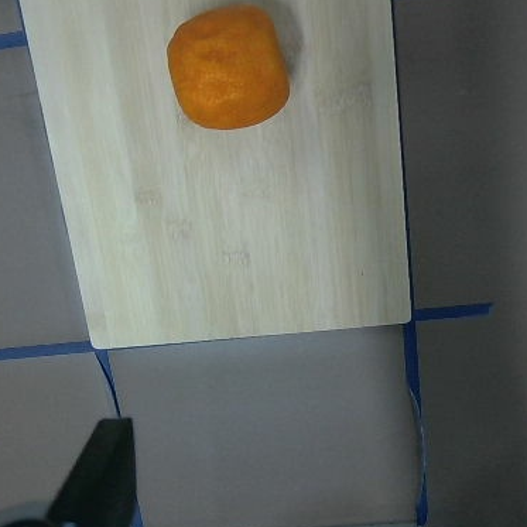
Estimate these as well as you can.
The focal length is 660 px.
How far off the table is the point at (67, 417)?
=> approx. 0.0 cm
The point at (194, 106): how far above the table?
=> approx. 7.5 cm
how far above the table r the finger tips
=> approx. 31.5 cm
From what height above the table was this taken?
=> approx. 45.4 cm
